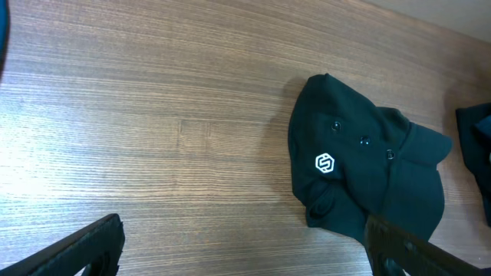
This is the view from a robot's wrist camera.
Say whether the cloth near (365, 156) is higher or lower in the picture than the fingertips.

higher

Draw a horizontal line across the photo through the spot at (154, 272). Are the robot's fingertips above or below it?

above

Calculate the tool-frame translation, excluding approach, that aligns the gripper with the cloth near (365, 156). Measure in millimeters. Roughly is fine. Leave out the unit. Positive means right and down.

[149, 83]

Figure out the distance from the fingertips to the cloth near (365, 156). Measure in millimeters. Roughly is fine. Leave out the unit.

261

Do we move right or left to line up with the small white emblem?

right

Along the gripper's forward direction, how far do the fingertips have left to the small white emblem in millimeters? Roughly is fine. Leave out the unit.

194

